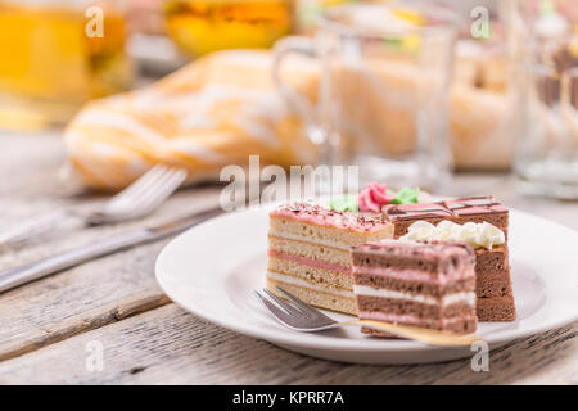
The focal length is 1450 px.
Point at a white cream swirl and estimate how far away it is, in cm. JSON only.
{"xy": [456, 234], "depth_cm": 68.0}
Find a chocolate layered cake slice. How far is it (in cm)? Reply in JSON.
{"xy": [448, 212], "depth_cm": 72.1}
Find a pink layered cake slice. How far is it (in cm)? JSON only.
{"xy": [319, 252], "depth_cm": 72.1}
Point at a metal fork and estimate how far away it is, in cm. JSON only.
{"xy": [319, 320], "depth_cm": 67.5}
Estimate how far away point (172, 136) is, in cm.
99.0
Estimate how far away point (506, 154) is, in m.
0.97
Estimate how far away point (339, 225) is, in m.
0.71
